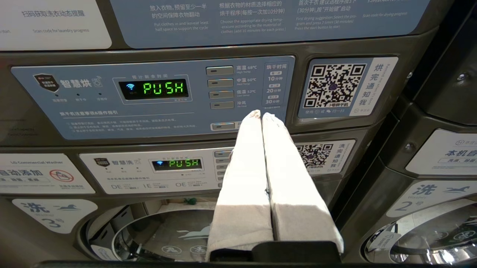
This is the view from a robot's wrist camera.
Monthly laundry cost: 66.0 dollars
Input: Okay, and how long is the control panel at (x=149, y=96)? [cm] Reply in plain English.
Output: Taking its longest dimension, the control panel at (x=149, y=96) measures about 28.0 centimeters.
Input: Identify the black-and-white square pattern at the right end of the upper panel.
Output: It is a QR code.
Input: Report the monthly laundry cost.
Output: 66.0 dollars
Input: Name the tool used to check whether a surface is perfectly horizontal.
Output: a spirit level
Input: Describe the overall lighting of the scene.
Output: dim, with bright patches
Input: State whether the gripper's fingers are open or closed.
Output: closed
